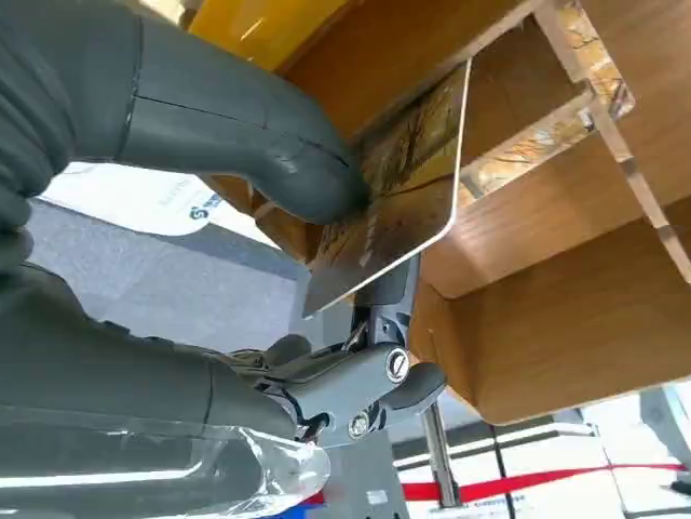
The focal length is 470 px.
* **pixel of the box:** (594, 281)
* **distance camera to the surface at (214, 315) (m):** 2.15
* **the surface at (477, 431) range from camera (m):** 4.59
